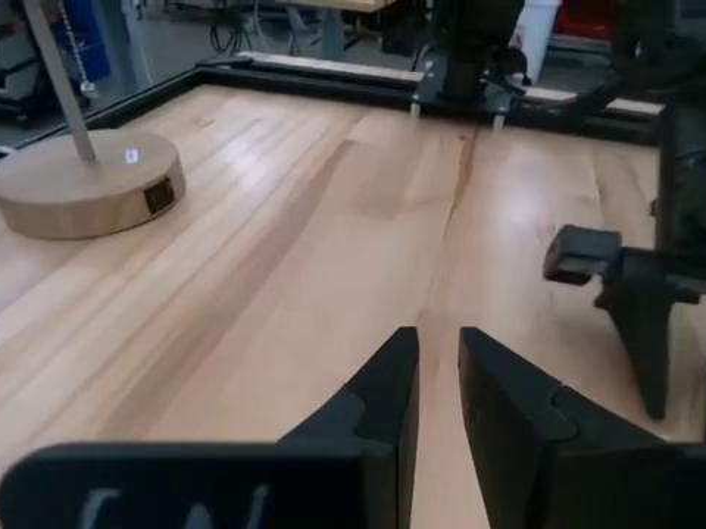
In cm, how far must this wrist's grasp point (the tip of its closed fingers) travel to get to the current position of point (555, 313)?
24.2

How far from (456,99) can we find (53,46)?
42.7 centimetres

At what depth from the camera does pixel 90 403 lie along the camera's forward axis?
26.4 centimetres

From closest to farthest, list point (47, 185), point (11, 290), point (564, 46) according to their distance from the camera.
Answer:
point (11, 290), point (47, 185), point (564, 46)

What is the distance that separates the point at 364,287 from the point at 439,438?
0.418ft

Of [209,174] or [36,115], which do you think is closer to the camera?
[209,174]

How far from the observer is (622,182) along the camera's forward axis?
477 millimetres

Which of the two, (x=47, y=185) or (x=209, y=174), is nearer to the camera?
(x=47, y=185)

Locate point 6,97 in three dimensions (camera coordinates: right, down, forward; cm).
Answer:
(-177.4, -86.0, 261.0)

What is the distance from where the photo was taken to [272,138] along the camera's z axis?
546 mm

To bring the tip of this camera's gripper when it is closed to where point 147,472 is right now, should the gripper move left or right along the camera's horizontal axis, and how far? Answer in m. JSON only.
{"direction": "left", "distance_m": 0.035}

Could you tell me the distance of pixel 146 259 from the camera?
0.364 metres

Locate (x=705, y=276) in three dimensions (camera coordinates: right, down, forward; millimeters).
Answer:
(192, 7, 241)

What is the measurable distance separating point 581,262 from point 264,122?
16.97 inches

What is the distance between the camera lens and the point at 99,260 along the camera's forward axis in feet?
1.189

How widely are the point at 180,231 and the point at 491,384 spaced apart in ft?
1.178

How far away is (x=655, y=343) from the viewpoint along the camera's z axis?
9.80 inches

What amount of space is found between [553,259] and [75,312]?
0.995 ft

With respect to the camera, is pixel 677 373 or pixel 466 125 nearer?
pixel 677 373

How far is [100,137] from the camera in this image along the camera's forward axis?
1.500ft

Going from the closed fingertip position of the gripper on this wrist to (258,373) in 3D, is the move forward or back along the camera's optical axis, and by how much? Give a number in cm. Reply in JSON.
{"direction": "forward", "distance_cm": 17.1}

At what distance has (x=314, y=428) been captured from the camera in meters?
0.064

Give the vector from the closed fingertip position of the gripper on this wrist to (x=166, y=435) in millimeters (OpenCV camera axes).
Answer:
(-113, 66, 140)

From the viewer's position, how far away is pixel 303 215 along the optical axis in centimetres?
41.7

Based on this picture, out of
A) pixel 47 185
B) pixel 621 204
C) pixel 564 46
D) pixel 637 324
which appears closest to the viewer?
pixel 637 324

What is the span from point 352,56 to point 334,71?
5.538 ft

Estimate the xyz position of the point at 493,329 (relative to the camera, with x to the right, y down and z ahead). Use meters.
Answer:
(0.093, 0.043, 0.307)
